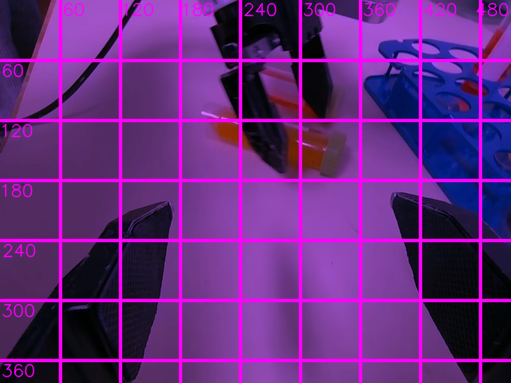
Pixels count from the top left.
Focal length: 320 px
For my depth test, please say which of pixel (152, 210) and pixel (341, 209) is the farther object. pixel (341, 209)
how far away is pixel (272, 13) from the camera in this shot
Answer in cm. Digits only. 17.2
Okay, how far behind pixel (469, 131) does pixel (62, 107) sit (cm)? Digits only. 3.9
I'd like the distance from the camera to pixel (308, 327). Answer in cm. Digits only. 16.9
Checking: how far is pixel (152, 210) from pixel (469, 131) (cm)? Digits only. 24.0
